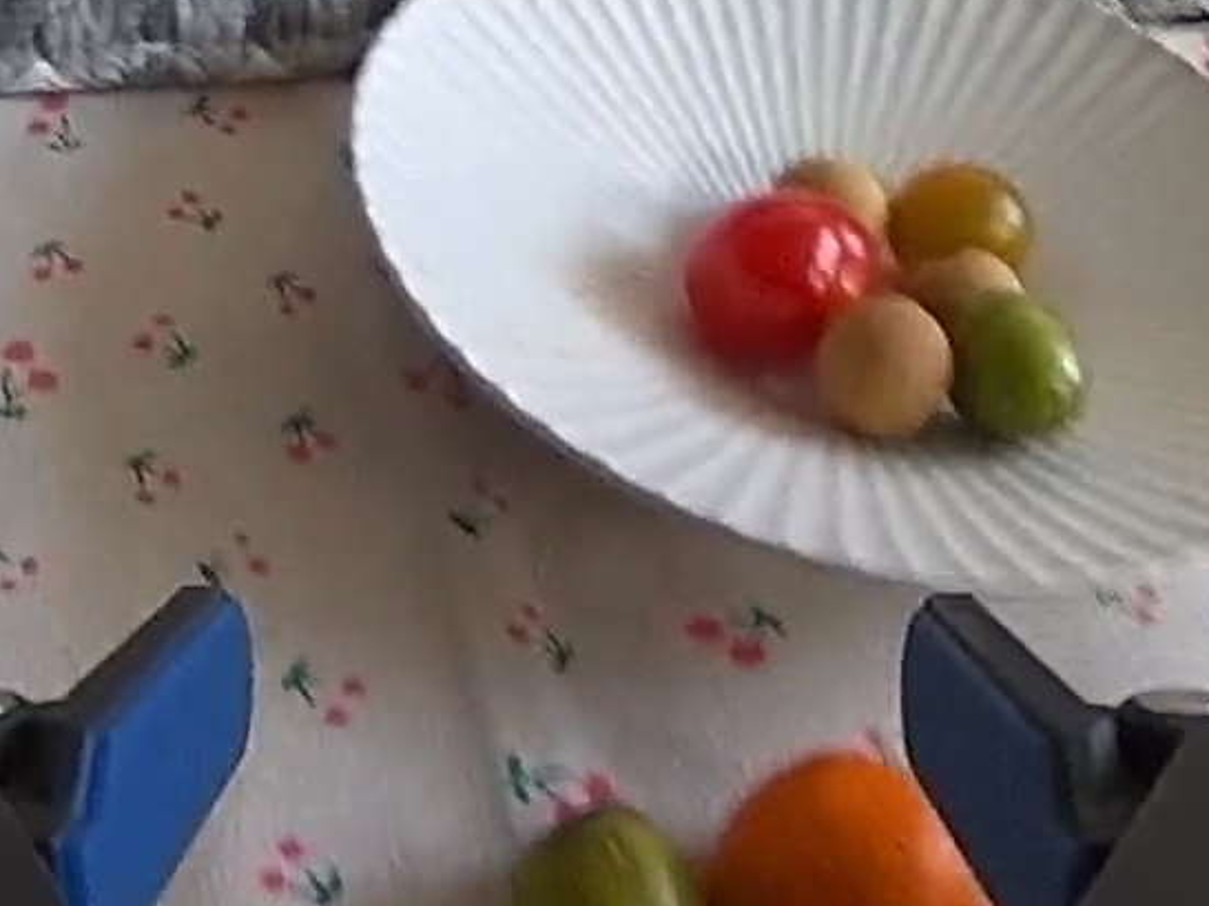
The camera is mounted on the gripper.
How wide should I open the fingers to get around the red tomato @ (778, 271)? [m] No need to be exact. 0.04m
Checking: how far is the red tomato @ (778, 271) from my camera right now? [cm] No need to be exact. 32cm
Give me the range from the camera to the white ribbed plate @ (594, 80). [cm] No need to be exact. 37cm
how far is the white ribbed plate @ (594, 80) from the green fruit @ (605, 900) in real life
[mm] 202mm
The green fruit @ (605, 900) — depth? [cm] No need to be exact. 22cm
